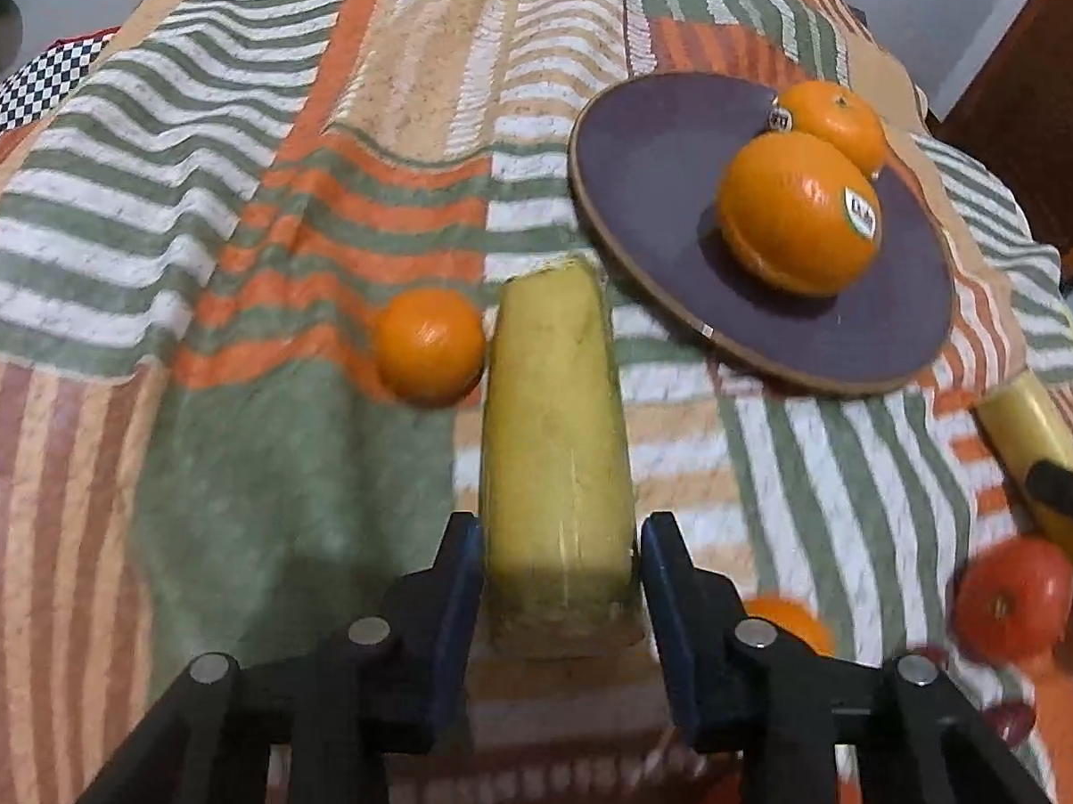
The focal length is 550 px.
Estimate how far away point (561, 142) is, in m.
0.216
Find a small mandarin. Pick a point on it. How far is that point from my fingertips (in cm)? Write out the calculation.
Where the fingertips would meet: pixel (566, 533), depth ~ 13.1 cm
Small mandarin: pixel (430, 345), depth ~ 15.1 cm
Forward = object depth - fingertip depth = 15.1 - 13.1 = 2.0 cm
Right of the fingertips ~ -3.8 cm
Down from the fingertips ~ -4.7 cm
Distance = sqrt(forward**2 + right**2 + down**2) = sqrt(2.0**2 + (-3.8)**2 + (-4.7)**2) = 6.4 cm
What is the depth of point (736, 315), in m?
0.192
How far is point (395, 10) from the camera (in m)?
0.252
